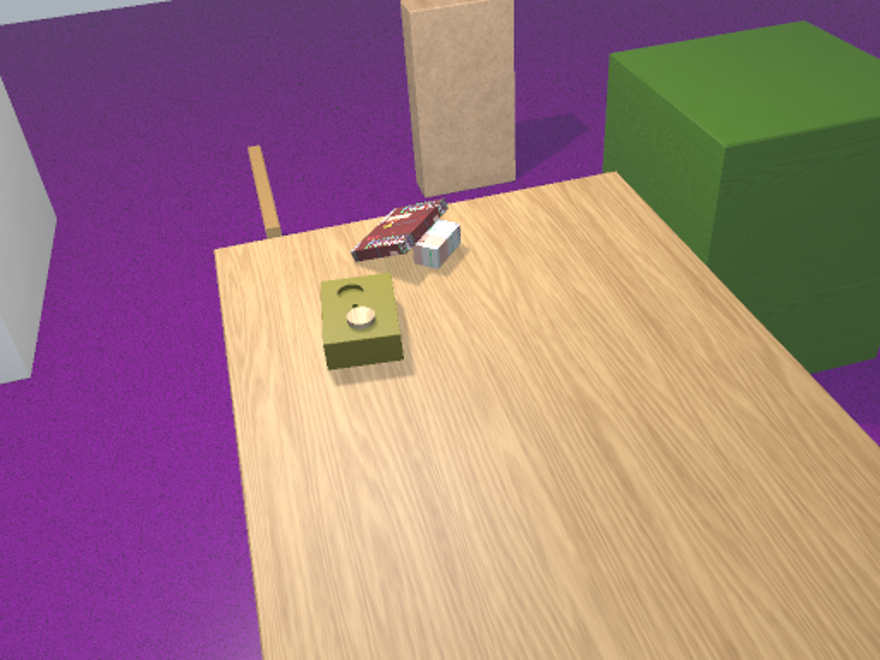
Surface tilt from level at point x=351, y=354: 90 degrees
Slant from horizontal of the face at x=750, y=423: 0 degrees
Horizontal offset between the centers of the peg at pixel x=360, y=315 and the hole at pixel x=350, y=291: 0.06 m
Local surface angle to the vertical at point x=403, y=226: 69 degrees
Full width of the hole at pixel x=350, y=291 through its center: 0.03 m
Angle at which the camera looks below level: 38 degrees
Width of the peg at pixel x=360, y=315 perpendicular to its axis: 0.03 m
